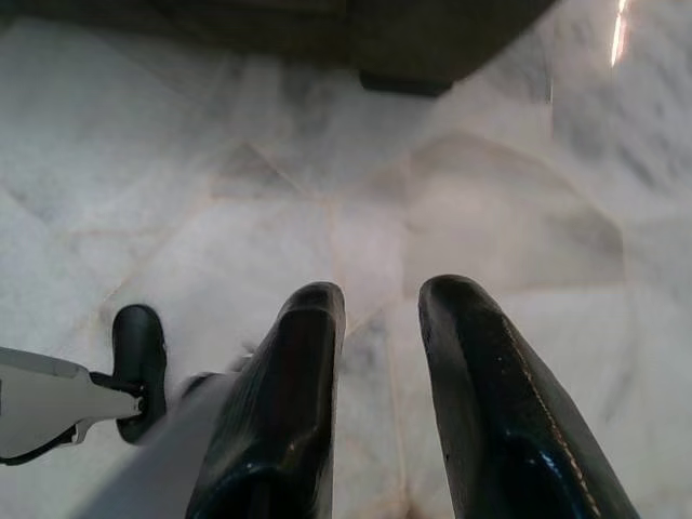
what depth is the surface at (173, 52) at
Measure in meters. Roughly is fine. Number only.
0.70
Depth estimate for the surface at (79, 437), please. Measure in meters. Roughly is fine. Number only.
0.45
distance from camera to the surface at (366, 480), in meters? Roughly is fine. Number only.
0.62
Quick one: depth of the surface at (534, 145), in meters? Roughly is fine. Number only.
0.69
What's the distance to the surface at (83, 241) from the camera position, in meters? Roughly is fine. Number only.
0.65
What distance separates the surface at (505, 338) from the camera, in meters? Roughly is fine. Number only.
0.07
